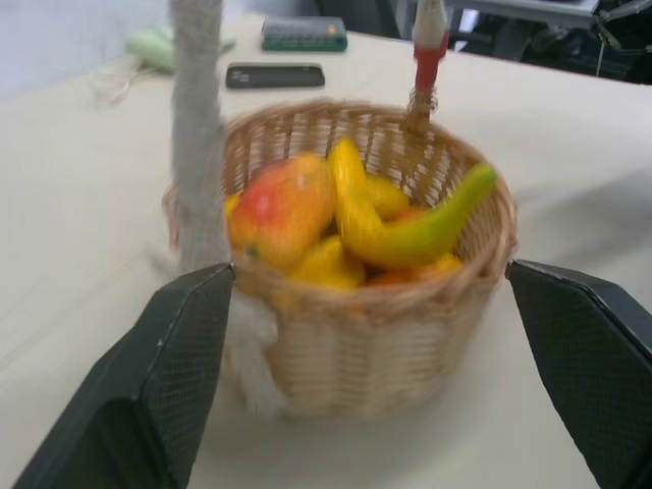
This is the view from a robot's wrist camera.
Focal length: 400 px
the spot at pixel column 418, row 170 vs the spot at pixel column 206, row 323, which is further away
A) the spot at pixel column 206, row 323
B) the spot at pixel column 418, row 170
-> B)
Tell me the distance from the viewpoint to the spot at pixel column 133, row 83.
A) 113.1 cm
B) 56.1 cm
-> B)
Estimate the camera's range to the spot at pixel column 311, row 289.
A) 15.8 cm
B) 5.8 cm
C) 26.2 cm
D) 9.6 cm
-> A)
